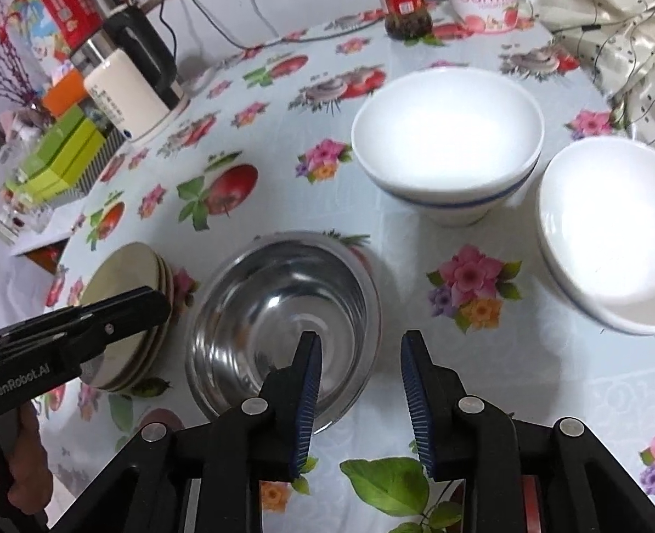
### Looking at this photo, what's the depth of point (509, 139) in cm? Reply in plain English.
The z-distance from the camera to point (509, 139) is 17.3 cm.

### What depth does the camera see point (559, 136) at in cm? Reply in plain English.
Along the camera's viewing axis, point (559, 136) is 21.2 cm out.

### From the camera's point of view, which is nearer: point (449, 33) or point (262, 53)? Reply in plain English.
Comparing how far point (449, 33) and point (262, 53) are from the camera, the nearer is point (449, 33).

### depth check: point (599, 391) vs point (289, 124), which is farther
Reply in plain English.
Between point (599, 391) and point (289, 124), the more distant from the lens is point (289, 124).

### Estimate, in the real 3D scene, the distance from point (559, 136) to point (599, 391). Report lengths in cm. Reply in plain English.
The segment joining point (559, 136) and point (599, 391) has a length of 19.8 cm.

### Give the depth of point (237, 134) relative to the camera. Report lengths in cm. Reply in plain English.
Point (237, 134) has a depth from the camera of 38.6 cm.

